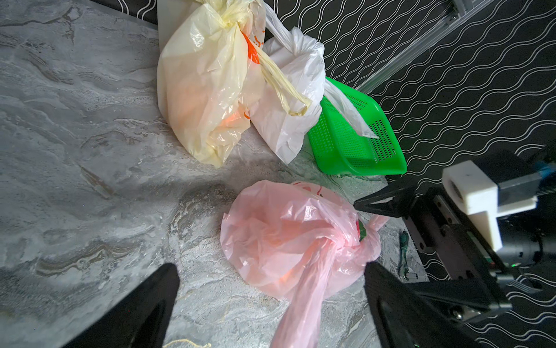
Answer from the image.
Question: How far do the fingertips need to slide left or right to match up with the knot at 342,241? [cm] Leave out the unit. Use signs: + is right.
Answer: +7.5

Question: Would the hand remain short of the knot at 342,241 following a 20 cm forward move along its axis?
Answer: no

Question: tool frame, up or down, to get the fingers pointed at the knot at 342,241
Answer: down

